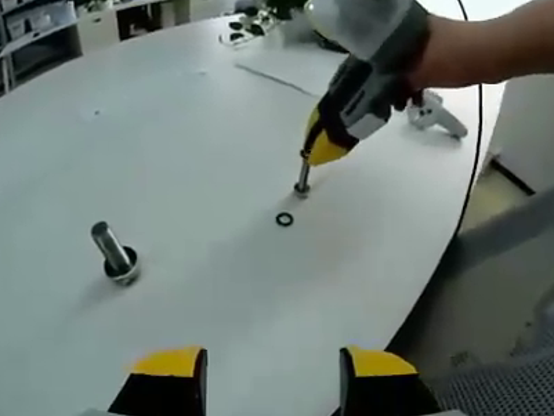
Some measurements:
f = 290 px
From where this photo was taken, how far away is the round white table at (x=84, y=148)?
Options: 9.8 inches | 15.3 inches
15.3 inches
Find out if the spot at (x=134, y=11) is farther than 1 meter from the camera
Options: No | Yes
Yes
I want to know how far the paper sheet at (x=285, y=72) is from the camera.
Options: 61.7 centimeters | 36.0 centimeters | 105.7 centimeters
61.7 centimeters
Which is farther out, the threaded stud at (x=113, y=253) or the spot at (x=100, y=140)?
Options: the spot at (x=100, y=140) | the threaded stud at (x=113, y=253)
the spot at (x=100, y=140)
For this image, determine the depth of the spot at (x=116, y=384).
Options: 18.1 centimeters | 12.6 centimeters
18.1 centimeters
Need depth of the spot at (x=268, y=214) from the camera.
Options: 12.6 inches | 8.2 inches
12.6 inches
